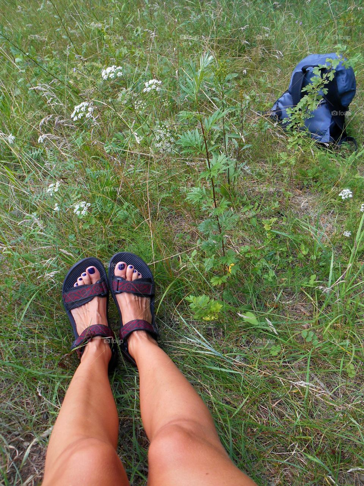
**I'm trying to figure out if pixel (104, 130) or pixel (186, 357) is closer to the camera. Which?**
pixel (186, 357)

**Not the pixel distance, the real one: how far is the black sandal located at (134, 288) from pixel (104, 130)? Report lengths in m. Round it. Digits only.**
0.46

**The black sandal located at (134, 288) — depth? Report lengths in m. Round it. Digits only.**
0.72

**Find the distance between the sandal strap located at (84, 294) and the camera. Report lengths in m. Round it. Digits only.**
0.71

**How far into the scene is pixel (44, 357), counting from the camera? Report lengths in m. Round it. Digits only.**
0.63

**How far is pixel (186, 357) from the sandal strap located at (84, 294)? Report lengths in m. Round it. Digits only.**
0.25

